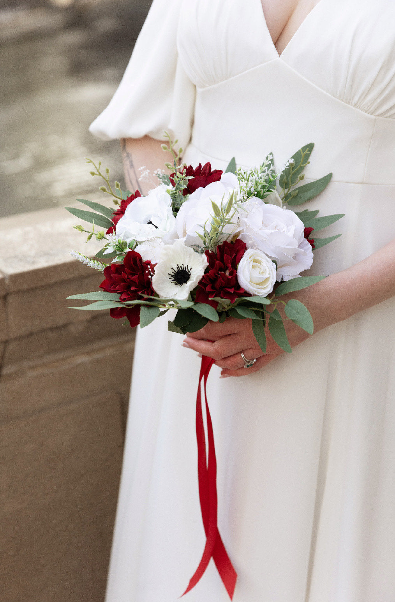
greater camera distance (point (210, 128), the white rose at (276, 236)): point (210, 128)
nearer of point (130, 87) and the bridal bouquet at (208, 247): the bridal bouquet at (208, 247)
the white rose at (276, 236) / point (130, 87) distance: 17.8 inches
depth order the burgundy dahlia at (129, 284) vs point (301, 400) - farther: point (301, 400)
